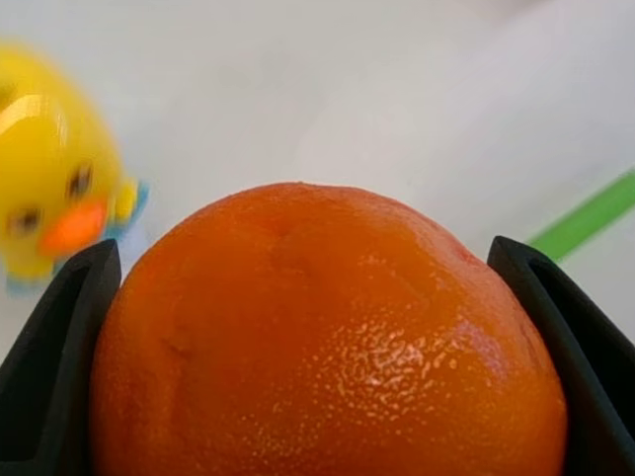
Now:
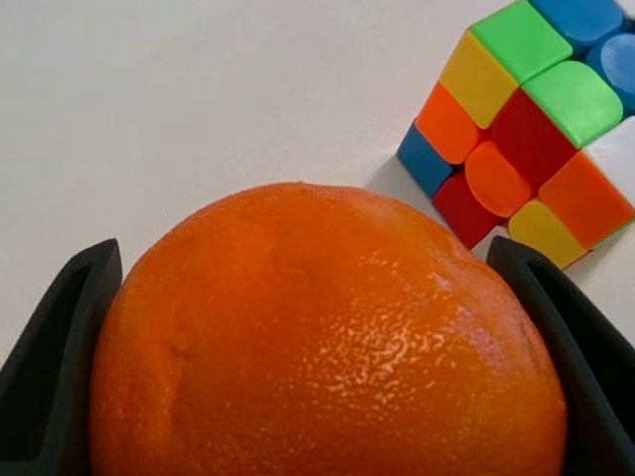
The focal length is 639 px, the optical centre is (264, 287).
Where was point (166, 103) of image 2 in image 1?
out of view
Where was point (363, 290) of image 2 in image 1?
moved
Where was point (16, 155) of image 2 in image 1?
out of view
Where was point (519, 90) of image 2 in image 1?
out of view
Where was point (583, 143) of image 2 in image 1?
out of view
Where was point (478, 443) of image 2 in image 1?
on the gripper
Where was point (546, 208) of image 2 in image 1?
out of view
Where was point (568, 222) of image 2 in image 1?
out of view
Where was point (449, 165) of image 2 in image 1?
out of view
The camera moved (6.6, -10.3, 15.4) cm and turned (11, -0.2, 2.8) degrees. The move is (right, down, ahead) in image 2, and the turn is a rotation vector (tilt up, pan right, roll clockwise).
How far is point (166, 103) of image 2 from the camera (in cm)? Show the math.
Match in image 1: out of view, so can't triangulate
Estimated depth ≈ 19.6 cm
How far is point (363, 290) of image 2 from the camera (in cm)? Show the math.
Match in image 1: it moved, so can't triangulate
Estimated depth ≈ 7.5 cm
